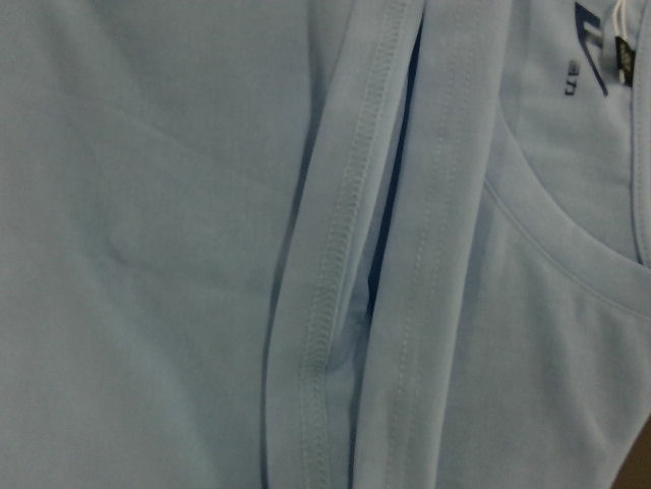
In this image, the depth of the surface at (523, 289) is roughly 17.4 centimeters.
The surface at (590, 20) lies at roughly 18.4 centimeters from the camera.
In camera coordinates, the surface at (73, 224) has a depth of 16.6 centimeters.
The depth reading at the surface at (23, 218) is 16.5 centimeters.
